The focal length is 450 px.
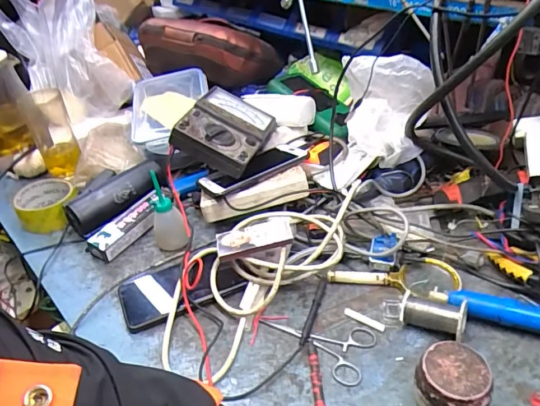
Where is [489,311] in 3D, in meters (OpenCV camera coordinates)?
(0.232, 0.115, 0.478)

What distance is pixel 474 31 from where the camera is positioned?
1.923 feet

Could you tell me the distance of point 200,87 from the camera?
84.4 centimetres

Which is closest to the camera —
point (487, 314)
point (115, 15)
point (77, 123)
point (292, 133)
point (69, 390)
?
point (69, 390)

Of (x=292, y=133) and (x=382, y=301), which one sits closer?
(x=382, y=301)

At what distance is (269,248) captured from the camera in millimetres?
528

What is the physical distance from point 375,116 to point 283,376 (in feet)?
1.18

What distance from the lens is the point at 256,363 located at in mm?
473

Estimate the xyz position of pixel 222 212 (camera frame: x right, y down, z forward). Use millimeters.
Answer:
(-66, 13, 619)

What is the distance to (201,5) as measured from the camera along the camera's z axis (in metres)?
1.03

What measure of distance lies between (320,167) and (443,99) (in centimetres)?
21.4

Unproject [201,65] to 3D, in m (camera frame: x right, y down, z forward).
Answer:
(-0.127, -0.253, 0.833)

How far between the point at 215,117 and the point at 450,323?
0.41 metres

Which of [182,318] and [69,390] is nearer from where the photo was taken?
[69,390]

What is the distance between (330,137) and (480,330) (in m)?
0.37

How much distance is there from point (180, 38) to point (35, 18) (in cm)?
24.7

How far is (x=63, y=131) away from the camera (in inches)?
34.19

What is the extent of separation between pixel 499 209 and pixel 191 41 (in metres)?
0.56

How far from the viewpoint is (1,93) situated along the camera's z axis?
2.654ft

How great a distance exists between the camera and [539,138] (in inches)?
25.09

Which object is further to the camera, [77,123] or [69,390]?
[77,123]

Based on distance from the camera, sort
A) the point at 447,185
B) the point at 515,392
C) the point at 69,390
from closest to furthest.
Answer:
the point at 69,390, the point at 515,392, the point at 447,185

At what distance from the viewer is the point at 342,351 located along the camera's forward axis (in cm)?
47.6
